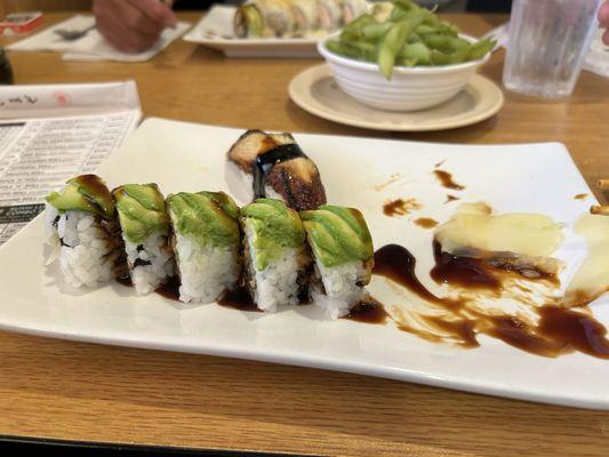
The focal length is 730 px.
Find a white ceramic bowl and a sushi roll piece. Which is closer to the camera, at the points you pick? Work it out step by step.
White ceramic bowl: at (400, 82), depth: about 54.9 cm
Sushi roll piece: at (274, 254), depth: about 38.4 cm
Compare the depths: 38.4 < 54.9
Closer to the camera: sushi roll piece
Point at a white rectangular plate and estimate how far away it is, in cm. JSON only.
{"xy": [245, 46], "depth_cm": 73.3}
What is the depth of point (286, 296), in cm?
39.2
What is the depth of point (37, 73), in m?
0.698
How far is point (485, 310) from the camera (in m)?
0.391
